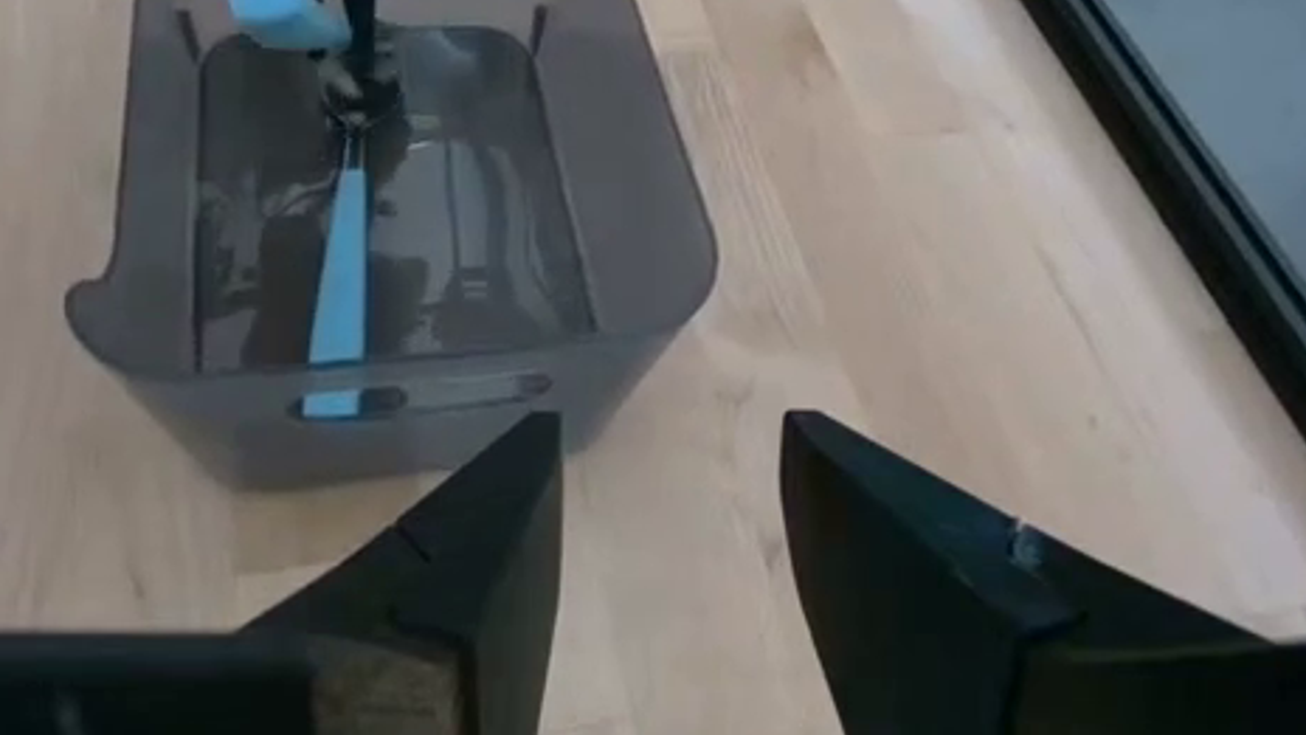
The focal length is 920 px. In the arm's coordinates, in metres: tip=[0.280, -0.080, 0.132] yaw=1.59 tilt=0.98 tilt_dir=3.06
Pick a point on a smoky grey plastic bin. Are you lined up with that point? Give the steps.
Smoky grey plastic bin: at (648, 201)
Spot straight below the gripper: (541, 695)
Offset right in the picture ≈ 0.017 m
Offset up in the picture ≈ 0.106 m
Picture right, in the arm's axes = (cos(yaw), sin(yaw)) = (cos(1.59), sin(1.59)) = (-0.019, 1.000)
Picture up, in the arm's axes = (-sin(yaw), cos(yaw)) = (-1.000, -0.019)
Move = offset right * picture right + offset up * picture up = 0.017 * (-0.019, 1.000) + 0.106 * (-1.000, -0.019) = (-0.106, 0.015) m
Goal = tip + move = (0.280, -0.080) + (-0.106, 0.015) = (0.174, -0.065) m
Length of the move = sqrt((-0.106)^2 + 0.015^2) = 0.107 m
Lined up (within 0.02 m)? 0.107 >= 0.02, so no
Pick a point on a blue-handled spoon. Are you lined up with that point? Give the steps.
Blue-handled spoon: at (339, 285)
Spot straight below the gripper: (541, 695)
Offset right in the picture ≈ -0.065 m
Offset up in the picture ≈ 0.107 m
Picture right, in the arm's axes = (cos(yaw), sin(yaw)) = (cos(1.59), sin(1.59)) = (-0.019, 1.000)
Picture up, in the arm's axes = (-sin(yaw), cos(yaw)) = (-1.000, -0.019)
Move = offset right * picture right + offset up * picture up = -0.065 * (-0.019, 1.000) + 0.107 * (-1.000, -0.019) = (-0.106, -0.067) m
Goal = tip + move = (0.280, -0.080) + (-0.106, -0.067) = (0.174, -0.147) m
Length of the move = sqrt((-0.106)^2 + (-0.067)^2) = 0.125 m
Lined up (within 0.02 m)? 0.125 >= 0.02, so no
